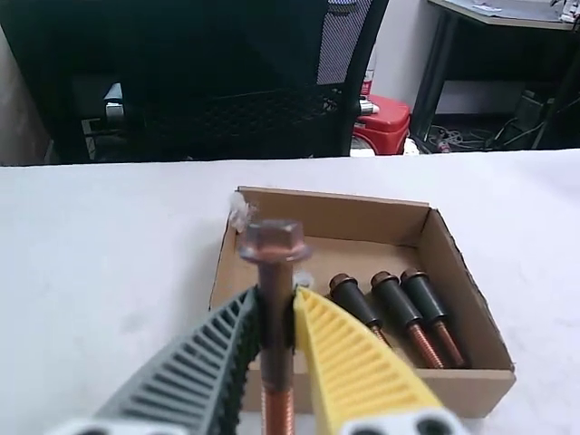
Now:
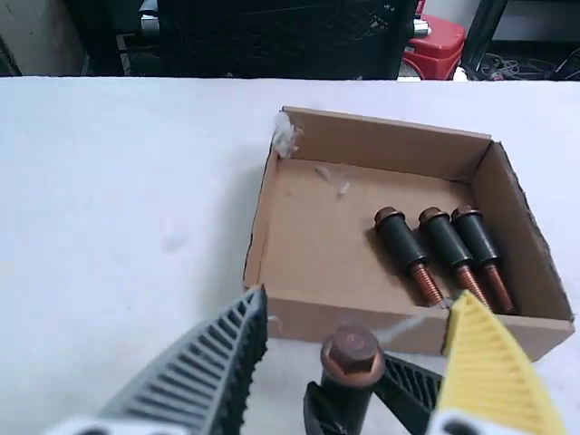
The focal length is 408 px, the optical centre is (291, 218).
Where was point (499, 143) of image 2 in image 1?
[436, 210]
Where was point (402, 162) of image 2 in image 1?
[353, 230]
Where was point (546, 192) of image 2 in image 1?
[486, 251]
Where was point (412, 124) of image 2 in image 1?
[357, 196]
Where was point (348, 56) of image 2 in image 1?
[302, 134]
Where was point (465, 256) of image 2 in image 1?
[415, 316]
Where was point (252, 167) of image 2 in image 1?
[210, 243]
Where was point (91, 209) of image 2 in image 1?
[49, 294]
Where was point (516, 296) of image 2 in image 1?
[465, 351]
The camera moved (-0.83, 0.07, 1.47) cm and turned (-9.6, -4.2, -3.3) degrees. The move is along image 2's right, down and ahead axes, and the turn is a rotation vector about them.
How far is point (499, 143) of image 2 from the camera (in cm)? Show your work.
Match in image 1: (436, 210)
Lens distortion: small
With the camera's turn undone = (436, 210) rotated by (9.6, 4.2, 3.3) degrees = (476, 149)
Shift in x = 476 − 499 = -23 px
Pixels from centre = 476 − 291 = 185 px
Depth = (focal length × move right − pixels from centre × move ahead) / shift = (408 × (-0.83) − 185 × 1.47) / (-23) = (-338.64 − 271.95) / (-23) = -610.59 / (-23) = 26.5 cm
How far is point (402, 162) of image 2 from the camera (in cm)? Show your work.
Match in image 1: (353, 230)
Lens distortion: small
With the camera's turn undone = (353, 230) rotated by (9.6, 4.2, 3.3) degrees = (386, 165)
Shift in x = 386 − 402 = -16 px
Pixels from centre = 386 − 291 = 95 px
Depth = (focal length × move right − pixels from centre × move ahead) / shift = (408 × (-0.83) − 95 × 1.47) / (-16) = (-338.64 − 139.65) / (-16) = -478.29 / (-16) = 29.9 cm
